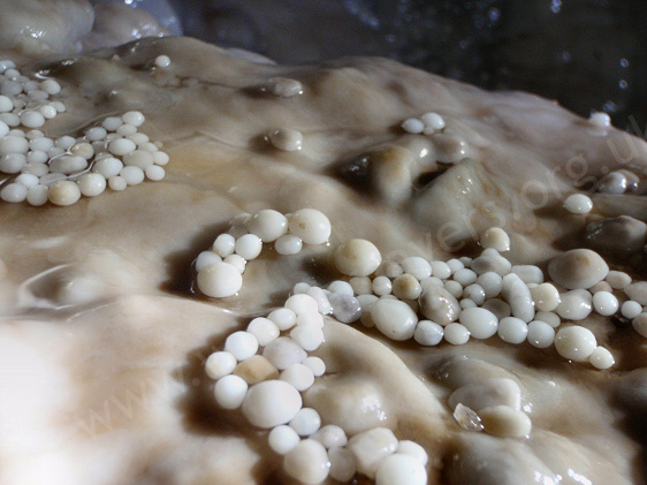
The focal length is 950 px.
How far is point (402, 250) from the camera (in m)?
0.21
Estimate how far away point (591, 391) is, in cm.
18.6
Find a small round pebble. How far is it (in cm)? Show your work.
Position in the image: (271, 403)
Edge pixels: (243, 410), (301, 396)
Span in pixels = sqrt((301 - 243)**2 + (410 - 396)**2) = 60 px
Physical span ~ 1.0 cm
Depth = focal length * physical span / span in pixels = 950 * 1.0 / 60 = 15.8 cm
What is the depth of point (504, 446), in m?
0.16
